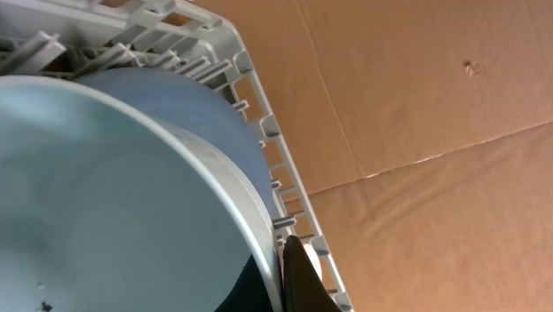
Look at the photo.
How far apart, point to point, are the point at (131, 34) and the point at (465, 24)? Measure in centimeters. Number only.
=> 42.3
Estimate depth: the point at (485, 80). Measure in centimeters. Number only.
=> 40.8
whether the point at (131, 34) is farther from the viewer than the point at (527, 54)
Answer yes or no.
=> no
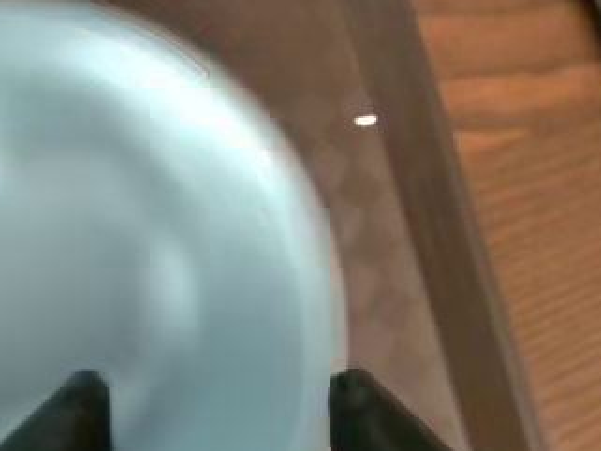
How far apart, point to point, are the point at (145, 360) and the point at (49, 242)? Measure in centimeters. Number only.
=> 3.5
Estimate depth: the point at (88, 283). Measure in centimeters. Number only.
=> 13.6
whether the point at (145, 360) is farther from the viewer than the point at (266, 75)
Answer yes or no.
=> no
